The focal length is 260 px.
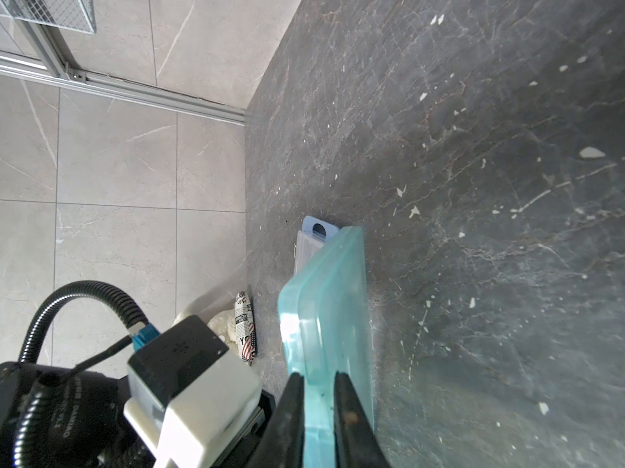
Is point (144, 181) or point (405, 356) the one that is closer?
point (405, 356)

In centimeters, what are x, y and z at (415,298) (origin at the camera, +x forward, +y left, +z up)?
(22.4, -8.9, -5.2)

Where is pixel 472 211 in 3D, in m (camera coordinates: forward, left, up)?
(0.180, -0.113, 0.015)

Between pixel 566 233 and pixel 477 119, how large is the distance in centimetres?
8.8

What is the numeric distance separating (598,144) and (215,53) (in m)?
0.681

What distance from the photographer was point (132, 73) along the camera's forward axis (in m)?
0.665

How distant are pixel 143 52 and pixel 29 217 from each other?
1.423 ft

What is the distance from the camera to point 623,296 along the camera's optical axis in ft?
0.384

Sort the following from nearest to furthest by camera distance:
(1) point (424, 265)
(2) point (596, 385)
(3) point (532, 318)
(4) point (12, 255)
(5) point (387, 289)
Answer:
(2) point (596, 385), (3) point (532, 318), (1) point (424, 265), (5) point (387, 289), (4) point (12, 255)

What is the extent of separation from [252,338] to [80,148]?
23.89 inches

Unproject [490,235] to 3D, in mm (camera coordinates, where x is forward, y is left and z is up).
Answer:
(170, -118, -1)

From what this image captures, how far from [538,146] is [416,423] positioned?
8.55 inches

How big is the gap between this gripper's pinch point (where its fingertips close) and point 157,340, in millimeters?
71

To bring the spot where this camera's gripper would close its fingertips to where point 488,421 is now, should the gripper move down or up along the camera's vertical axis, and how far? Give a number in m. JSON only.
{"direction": "down", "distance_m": 0.066}

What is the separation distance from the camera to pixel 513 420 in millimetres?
157

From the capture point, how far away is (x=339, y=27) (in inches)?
13.08

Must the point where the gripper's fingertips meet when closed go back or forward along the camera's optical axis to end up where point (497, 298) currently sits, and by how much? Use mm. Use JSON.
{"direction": "forward", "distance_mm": 70}

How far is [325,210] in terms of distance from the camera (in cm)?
36.2

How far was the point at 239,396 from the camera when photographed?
4.08 inches

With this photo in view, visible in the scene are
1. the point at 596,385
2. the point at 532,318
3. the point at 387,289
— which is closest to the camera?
the point at 596,385

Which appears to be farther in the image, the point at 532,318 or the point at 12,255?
the point at 12,255

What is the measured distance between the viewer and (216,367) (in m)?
0.109

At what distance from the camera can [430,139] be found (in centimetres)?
21.1

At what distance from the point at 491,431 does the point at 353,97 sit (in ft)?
1.025

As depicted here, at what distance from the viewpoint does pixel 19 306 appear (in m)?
0.604

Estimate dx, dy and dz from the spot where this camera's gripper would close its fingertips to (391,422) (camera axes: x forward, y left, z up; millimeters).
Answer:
(154, -72, -119)

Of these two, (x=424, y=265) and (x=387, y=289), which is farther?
(x=387, y=289)
